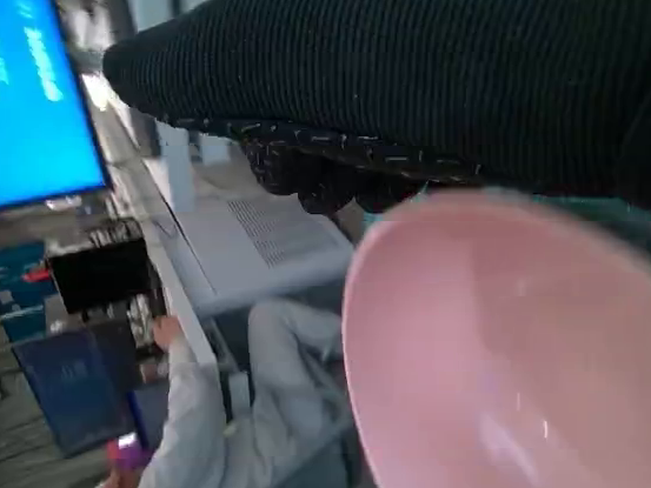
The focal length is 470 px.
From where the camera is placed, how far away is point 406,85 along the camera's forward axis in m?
0.058

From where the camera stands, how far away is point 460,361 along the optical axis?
0.159 m

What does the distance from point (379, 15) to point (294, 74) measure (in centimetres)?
1.4

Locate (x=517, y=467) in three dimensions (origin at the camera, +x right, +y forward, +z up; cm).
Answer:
(6.7, 16.1, -7.8)

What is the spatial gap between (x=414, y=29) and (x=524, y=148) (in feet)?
0.062

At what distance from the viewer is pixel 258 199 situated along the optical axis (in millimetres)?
1355

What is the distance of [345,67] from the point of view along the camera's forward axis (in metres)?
0.061

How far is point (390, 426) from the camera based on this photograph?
166 mm

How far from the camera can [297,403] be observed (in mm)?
1057

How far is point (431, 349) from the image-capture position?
6.14 inches

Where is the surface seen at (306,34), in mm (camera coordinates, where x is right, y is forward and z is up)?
(-2, 63, 28)

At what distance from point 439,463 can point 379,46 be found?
0.154 metres

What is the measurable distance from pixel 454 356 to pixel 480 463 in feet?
0.142

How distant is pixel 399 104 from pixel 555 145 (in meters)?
0.019

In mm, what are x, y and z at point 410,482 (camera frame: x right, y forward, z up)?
(31, 168, -87)

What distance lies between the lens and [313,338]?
1.120 m

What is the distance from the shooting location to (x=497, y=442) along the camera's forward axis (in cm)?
16.5
